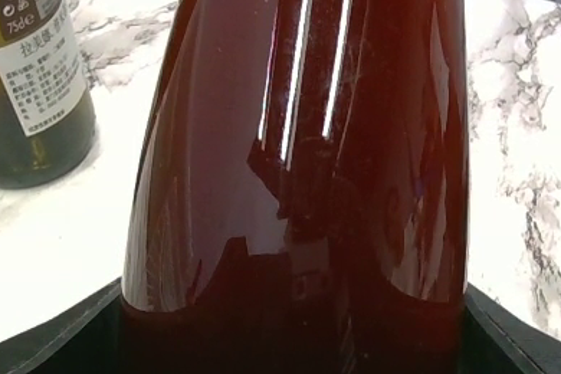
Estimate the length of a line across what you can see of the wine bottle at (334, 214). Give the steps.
Physical span ≈ 6.4 cm
Endpoints: (133, 207), (465, 219)
Span in pixels = √((465 − 133)² + (219 − 207)²) = 332 px
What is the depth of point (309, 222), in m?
0.090
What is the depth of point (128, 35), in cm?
35.7
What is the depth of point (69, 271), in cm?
25.1
